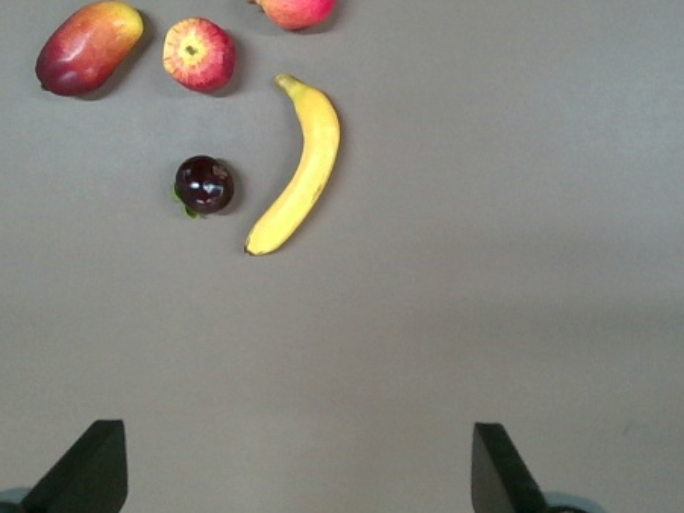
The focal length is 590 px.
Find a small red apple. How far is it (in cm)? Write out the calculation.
Location: (197, 53)
Endpoints: (199, 18), (199, 91)
Size in the image = 91 - 18 = 73 px
Actual size ≈ 6.8 cm
Distance from the camera = focal length · actual size / size in the image = 590 · 6.8 / 73 = 55.0 cm
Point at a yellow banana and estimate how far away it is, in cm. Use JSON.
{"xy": [299, 173], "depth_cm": 60.0}
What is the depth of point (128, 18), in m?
0.584
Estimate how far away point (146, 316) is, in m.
0.658
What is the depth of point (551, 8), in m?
0.602
